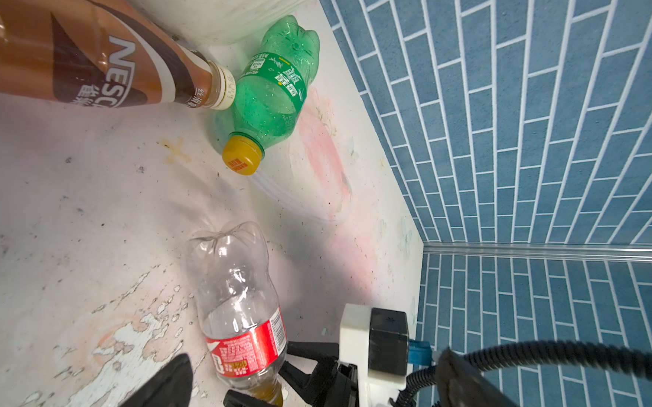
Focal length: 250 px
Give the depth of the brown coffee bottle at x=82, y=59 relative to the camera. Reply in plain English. The camera depth at the brown coffee bottle at x=82, y=59 is 111 mm.
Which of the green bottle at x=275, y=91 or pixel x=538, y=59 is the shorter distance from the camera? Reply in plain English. Of the two, the green bottle at x=275, y=91 and pixel x=538, y=59, the one nearest the camera is the green bottle at x=275, y=91.
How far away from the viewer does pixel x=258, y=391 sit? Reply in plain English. The distance between the lens and pixel x=258, y=391 is 183 mm.
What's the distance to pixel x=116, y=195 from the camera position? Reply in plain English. The distance between the lens and pixel x=116, y=195 is 158 mm.
